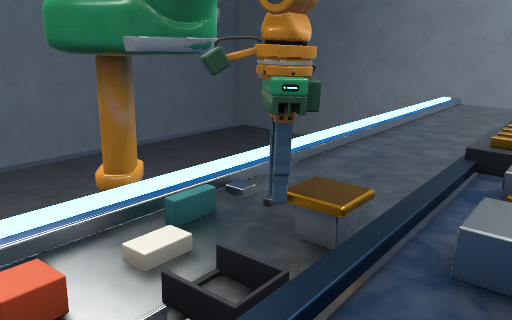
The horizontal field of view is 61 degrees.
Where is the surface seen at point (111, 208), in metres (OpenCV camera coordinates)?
(-0.188, 0.063, 0.570)

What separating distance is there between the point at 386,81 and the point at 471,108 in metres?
3.054

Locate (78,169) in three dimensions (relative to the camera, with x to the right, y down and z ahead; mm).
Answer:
(-1543, 83, 3817)

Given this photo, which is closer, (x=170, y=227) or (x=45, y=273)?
(x=45, y=273)

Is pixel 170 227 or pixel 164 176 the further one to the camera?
pixel 164 176

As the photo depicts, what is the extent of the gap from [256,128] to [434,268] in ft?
17.919

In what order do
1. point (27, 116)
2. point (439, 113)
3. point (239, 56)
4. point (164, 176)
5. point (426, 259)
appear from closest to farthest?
point (426, 259) → point (239, 56) → point (164, 176) → point (439, 113) → point (27, 116)

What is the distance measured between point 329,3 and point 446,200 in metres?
4.658

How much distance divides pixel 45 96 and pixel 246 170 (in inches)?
149.23

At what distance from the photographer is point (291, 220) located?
24.11 inches

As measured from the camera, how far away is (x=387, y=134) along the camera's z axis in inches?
48.01

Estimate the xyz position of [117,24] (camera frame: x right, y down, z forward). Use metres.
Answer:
(-0.246, -0.241, 0.780)

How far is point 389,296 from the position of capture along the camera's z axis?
1.157 ft

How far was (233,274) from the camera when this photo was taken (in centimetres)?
45.2

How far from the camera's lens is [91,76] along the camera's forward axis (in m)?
4.321

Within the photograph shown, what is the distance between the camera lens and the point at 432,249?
0.436 metres

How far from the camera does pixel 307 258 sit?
50.6 cm

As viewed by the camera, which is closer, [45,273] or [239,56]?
[45,273]

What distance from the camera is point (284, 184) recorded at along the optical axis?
1.690ft

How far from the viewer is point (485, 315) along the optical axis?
331 mm

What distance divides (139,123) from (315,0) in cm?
461.3

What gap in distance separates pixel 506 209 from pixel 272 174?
0.252 m

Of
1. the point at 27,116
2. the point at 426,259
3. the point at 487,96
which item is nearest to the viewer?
the point at 426,259
